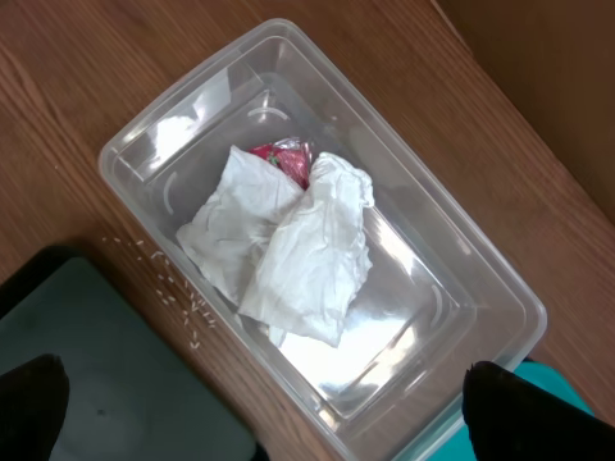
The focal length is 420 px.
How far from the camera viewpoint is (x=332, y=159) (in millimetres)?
378

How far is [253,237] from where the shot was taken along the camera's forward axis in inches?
14.46

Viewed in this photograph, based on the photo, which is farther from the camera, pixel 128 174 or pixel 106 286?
pixel 106 286

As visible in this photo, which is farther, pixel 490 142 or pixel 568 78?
pixel 490 142

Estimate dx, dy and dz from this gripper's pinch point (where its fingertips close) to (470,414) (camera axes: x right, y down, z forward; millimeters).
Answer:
(47, 8, 2)

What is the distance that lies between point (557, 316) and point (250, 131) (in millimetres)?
365

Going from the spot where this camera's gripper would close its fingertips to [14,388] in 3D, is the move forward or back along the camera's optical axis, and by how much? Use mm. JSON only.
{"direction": "back", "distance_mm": 24}

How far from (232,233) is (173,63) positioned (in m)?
0.18

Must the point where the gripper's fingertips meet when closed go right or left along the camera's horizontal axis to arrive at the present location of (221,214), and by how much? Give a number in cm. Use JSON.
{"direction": "left", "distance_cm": 6.9}

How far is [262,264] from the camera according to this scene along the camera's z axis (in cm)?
33.9

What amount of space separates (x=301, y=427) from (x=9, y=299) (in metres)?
0.29

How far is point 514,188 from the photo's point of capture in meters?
0.46

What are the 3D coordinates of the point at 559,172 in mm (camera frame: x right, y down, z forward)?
(266, -62, 467)

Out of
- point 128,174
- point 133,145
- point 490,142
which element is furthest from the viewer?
point 490,142

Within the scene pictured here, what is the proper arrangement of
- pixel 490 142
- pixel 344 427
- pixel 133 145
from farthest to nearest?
pixel 490 142 → pixel 344 427 → pixel 133 145

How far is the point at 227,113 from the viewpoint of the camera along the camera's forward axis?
0.40 meters

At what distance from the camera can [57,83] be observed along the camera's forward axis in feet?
1.25

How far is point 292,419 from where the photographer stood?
0.39 meters

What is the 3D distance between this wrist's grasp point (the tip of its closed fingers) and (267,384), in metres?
0.31

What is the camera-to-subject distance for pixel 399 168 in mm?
346

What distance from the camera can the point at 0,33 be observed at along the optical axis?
1.235ft

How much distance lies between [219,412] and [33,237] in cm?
23.6

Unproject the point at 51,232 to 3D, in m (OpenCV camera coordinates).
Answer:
(-0.238, 0.002, 0.365)

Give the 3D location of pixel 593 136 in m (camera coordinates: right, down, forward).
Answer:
(0.266, -0.088, 0.413)

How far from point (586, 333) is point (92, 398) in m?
0.49

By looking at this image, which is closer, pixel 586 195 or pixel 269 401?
pixel 269 401

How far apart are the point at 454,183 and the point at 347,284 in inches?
6.80
